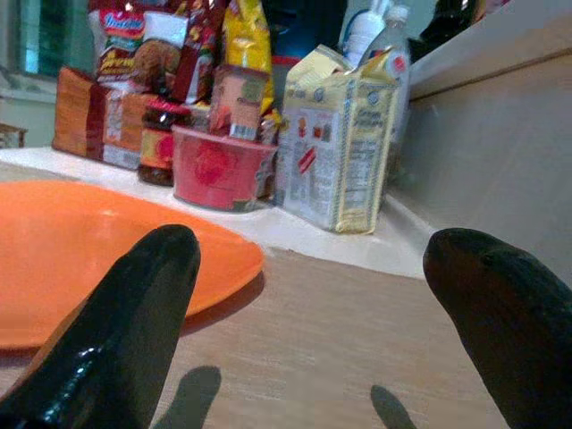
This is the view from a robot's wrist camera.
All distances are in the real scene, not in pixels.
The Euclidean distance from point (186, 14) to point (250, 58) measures 10.5 cm.
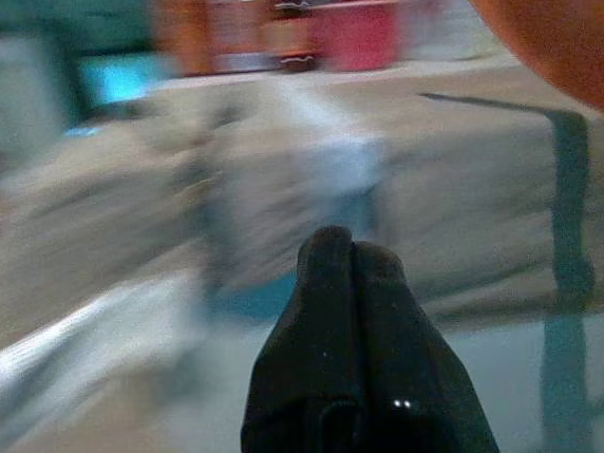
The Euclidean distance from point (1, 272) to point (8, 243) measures 1.7 cm.
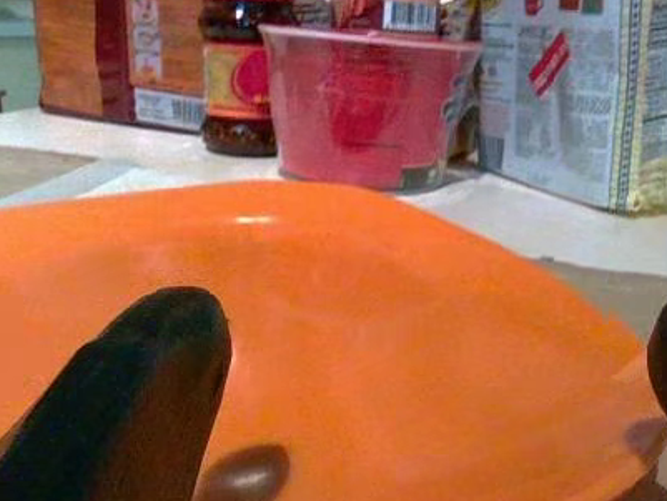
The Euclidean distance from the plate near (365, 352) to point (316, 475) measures 5.4 cm.
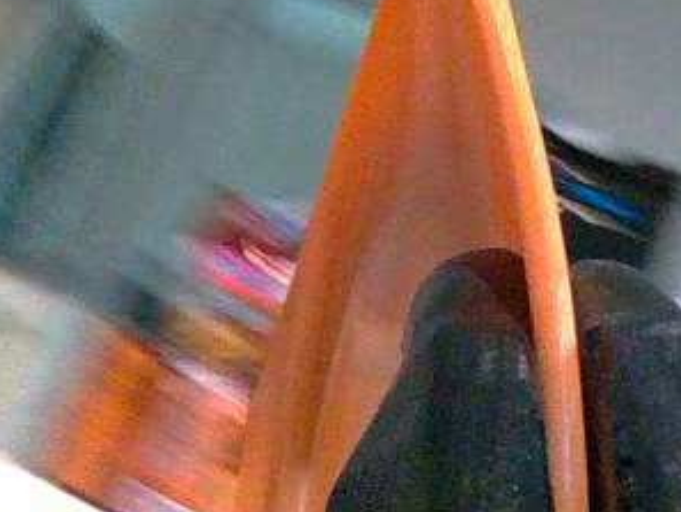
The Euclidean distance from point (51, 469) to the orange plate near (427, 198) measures 60.8 cm.
